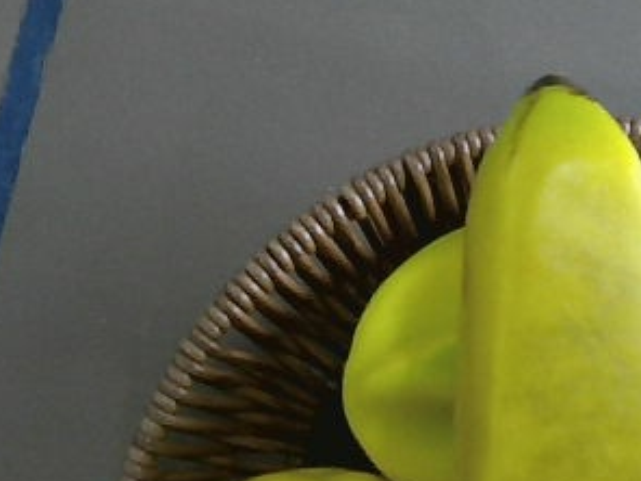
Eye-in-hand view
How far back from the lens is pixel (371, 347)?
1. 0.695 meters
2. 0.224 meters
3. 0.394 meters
2
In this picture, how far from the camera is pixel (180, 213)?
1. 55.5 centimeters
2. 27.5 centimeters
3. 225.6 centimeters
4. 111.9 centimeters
2
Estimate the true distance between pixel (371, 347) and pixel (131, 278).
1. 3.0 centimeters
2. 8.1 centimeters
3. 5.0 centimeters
2
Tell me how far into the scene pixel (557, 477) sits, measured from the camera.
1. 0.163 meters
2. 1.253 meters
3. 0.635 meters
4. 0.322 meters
1
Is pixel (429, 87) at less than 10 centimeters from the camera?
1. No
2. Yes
1
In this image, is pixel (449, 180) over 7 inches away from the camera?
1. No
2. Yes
2
